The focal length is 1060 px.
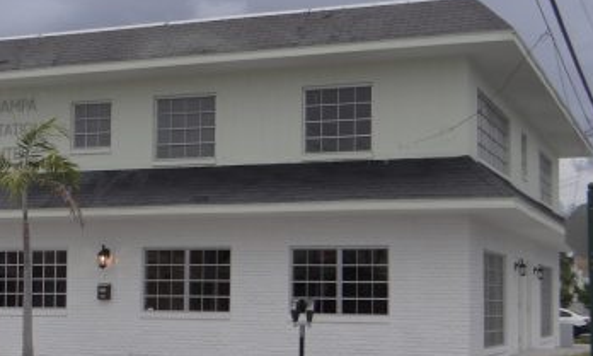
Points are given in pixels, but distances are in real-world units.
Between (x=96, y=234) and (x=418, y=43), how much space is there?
7512 mm

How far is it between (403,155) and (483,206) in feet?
8.68

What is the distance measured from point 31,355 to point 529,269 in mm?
13193

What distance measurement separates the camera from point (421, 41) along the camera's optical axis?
19501mm

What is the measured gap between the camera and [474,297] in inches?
778

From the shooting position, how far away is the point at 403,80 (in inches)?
812

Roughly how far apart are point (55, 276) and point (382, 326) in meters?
7.03

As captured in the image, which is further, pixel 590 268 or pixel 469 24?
pixel 469 24

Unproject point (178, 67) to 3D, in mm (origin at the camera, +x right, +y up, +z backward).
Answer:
(-2333, 2184, -20972)

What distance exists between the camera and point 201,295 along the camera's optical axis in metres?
21.1

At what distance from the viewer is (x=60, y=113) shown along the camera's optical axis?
22582 mm

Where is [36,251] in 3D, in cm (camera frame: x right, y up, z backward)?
(-549, -154, -2212)

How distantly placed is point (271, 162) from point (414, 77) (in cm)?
321

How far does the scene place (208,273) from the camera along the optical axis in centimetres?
2105

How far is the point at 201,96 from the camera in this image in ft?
71.6

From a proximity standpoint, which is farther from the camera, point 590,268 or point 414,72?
point 414,72

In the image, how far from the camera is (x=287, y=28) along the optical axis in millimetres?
21162

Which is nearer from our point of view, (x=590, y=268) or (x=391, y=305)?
(x=590, y=268)

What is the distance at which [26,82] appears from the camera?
22.3 m

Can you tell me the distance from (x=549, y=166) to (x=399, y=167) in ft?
42.7

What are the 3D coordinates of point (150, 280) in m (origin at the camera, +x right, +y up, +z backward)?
(-2.95, -2.07, -21.38)
